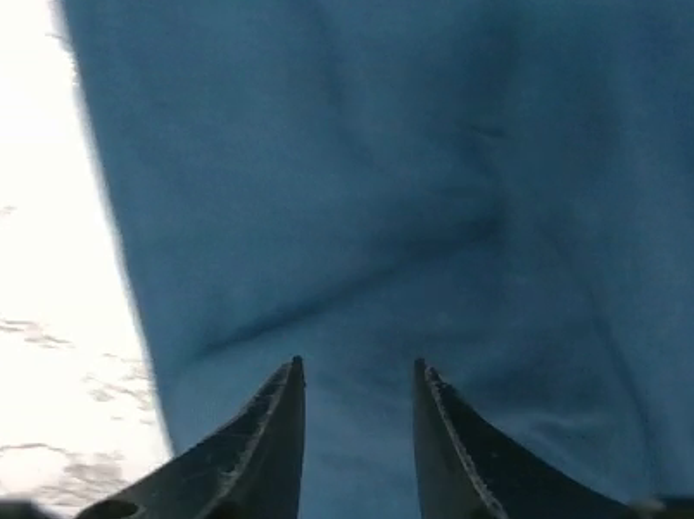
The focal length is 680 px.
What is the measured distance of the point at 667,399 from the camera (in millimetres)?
194

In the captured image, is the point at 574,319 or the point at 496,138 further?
the point at 574,319

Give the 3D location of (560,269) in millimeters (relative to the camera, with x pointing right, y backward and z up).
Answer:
(58, -183, -3)

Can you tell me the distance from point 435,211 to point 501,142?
0.02 m

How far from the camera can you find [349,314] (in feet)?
0.63

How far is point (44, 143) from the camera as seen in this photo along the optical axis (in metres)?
0.18

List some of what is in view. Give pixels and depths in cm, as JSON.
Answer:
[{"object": "teal shirt", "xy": [508, 130], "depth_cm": 16.6}]

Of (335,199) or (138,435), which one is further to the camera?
(138,435)

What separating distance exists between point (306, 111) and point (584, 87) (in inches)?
2.63

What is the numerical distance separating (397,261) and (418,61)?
0.05 m

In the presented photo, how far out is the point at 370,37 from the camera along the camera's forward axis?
15.7cm

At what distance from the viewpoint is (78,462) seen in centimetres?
23.7

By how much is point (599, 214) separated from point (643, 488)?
0.313 ft

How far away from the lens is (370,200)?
17.7 cm

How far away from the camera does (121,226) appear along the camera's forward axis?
0.18 metres

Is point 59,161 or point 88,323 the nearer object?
point 59,161

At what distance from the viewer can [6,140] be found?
0.591 ft

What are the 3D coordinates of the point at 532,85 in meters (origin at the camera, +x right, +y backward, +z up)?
(0.044, -0.162, 0.042)
